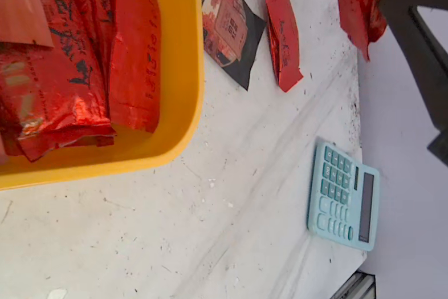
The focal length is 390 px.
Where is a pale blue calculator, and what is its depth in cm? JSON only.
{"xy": [343, 203], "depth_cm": 54.8}
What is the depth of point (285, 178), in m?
0.468
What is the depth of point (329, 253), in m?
0.561
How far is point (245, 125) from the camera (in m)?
0.403
